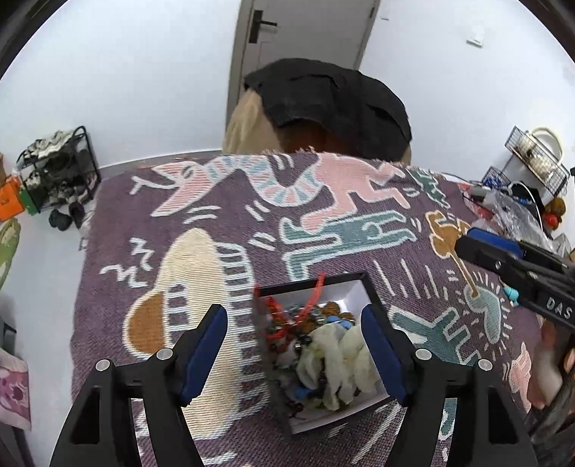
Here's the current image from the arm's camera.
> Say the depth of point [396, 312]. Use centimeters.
Looking through the camera, point [396, 312] is about 23.9 centimeters away.
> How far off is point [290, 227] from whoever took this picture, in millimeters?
Seen from the camera, point [290, 227] lies at a depth of 298 millimeters.
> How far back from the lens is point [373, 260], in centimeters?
Point [373, 260] has a depth from the camera of 28.6 centimeters.
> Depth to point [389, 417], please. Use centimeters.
Relative to the camera, point [389, 417] sits at a depth of 15.6 centimeters.
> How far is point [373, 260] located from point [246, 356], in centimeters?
Point [373, 260] and point [246, 356] are 19.5 centimeters apart.
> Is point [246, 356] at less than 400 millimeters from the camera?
Yes
